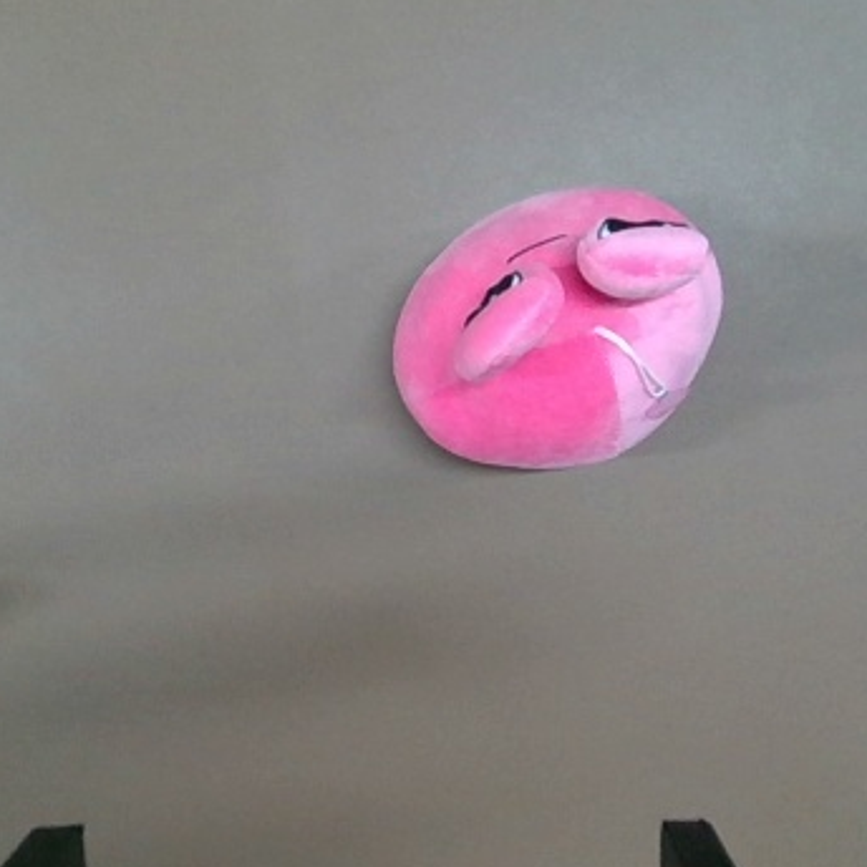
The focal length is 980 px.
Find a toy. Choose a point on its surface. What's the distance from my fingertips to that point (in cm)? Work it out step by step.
Where the fingertips would meet: at (375, 838), depth ≈ 16.4 cm
Toy: at (553, 333), depth ≈ 48.9 cm
Ahead = object depth - fingertip depth = 48.9 - 16.4 = 32.5 cm
Right of the fingertips ≈ 6.8 cm
Down from the fingertips ≈ -13.4 cm
Distance = √(ahead² + right² + down²) = √(32.5² + 6.8² + (-13.4)²) = 35.8 cm
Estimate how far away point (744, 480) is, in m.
0.637
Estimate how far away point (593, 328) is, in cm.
48.6
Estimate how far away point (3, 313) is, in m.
0.644
